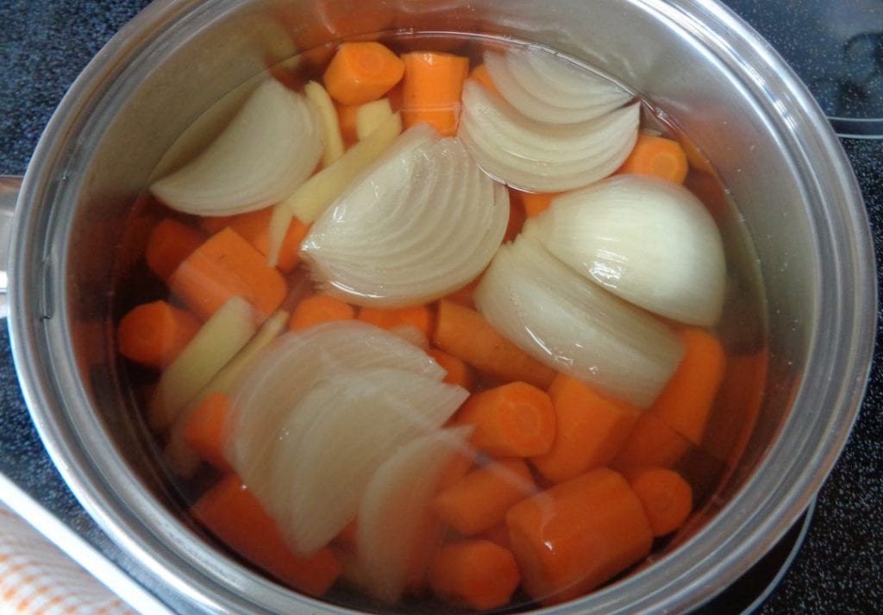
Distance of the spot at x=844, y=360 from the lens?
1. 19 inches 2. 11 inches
2.
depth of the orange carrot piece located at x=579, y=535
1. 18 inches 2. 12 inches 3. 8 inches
2.
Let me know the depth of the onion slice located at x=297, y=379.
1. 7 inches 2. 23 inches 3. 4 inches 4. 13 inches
4.
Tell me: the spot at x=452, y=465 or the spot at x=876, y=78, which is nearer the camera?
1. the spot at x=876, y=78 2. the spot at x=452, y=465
2.
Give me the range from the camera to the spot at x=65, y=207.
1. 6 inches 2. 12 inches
2.
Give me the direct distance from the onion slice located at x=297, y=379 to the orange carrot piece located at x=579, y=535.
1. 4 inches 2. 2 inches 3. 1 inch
1.
